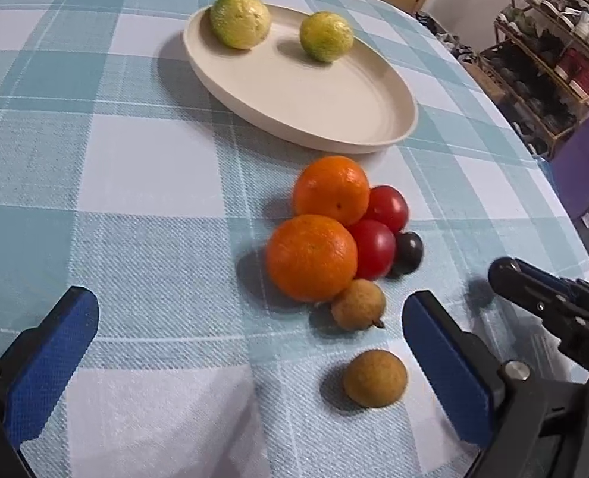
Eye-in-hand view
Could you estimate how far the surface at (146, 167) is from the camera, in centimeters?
20.8 centimeters
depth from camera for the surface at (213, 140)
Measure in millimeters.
242 millimeters
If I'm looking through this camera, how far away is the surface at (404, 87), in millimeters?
339 millimeters
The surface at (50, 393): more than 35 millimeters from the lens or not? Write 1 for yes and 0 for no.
1
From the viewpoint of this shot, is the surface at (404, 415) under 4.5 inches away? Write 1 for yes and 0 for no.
0
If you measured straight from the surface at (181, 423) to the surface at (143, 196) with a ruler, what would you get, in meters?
0.127 meters
